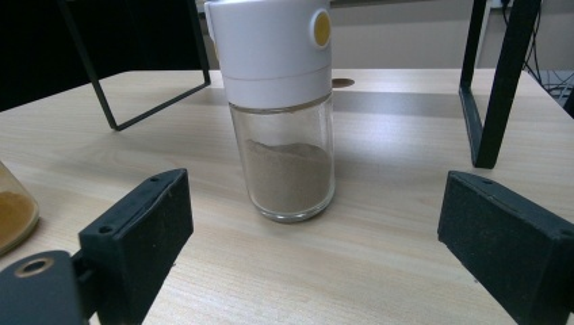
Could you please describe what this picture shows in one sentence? A glass container with a white top and some powder inside stands on a light wood-look table between two dark gripper fingers, with black frames and part of another container nearby.
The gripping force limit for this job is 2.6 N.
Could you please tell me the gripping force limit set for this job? 2.6 N
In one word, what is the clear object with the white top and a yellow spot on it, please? Jar
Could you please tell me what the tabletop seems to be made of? Light wood or wood-look laminate
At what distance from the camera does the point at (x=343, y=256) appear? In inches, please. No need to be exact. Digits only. 8
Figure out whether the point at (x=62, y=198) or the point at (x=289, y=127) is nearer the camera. point at (x=289, y=127)
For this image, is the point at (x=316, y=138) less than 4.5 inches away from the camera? No
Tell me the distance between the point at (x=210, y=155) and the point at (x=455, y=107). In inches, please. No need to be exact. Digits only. 13
